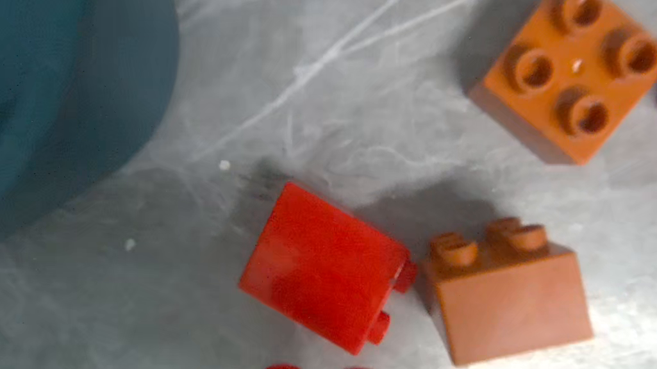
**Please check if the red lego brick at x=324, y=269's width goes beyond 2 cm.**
Yes

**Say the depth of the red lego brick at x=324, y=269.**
11.6 cm

